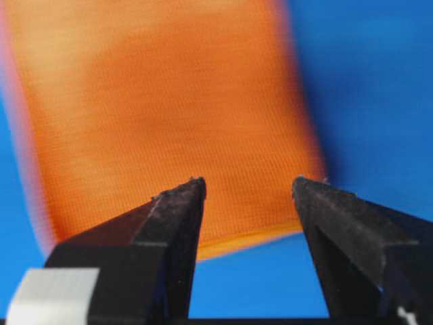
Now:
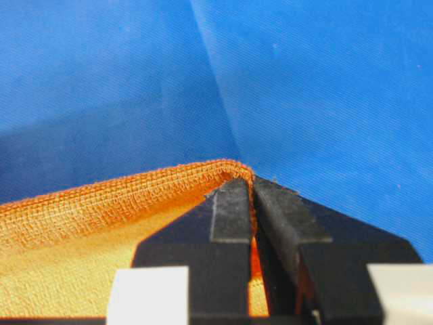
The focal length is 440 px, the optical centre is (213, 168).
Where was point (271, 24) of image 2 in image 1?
out of view
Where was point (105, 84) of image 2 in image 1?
out of view
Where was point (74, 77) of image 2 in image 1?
out of view
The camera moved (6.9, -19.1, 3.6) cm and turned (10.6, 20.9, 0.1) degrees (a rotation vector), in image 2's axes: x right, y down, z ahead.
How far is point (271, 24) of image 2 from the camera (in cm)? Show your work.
Same point in image 1: out of view, so can't triangulate
Estimated depth ≈ 26.1 cm
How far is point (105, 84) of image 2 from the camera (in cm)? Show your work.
Same point in image 1: out of view, so can't triangulate
Estimated depth ≈ 23.5 cm
